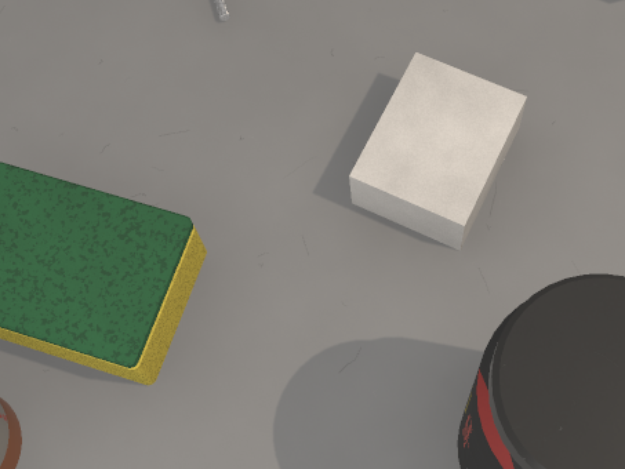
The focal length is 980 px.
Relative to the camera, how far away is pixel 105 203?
16.01 inches

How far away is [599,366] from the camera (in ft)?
0.91

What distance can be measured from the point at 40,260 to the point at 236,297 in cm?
8.3

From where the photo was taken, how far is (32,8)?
19.30 inches

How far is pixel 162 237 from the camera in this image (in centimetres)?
39.9

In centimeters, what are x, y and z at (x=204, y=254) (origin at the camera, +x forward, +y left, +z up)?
(43.1, 4.7, -0.9)

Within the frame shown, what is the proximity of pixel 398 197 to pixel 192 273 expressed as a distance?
0.307ft

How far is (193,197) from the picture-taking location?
0.45 m

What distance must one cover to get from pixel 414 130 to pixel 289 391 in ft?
0.40

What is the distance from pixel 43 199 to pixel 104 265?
0.04m

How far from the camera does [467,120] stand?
1.368 ft

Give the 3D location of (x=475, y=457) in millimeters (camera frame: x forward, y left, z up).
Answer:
(331, -55, -76)

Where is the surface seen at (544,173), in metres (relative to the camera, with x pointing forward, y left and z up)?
(0.437, -0.105, 0.028)

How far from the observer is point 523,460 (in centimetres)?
27.3

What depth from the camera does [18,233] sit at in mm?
405

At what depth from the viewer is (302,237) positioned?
17.12 inches
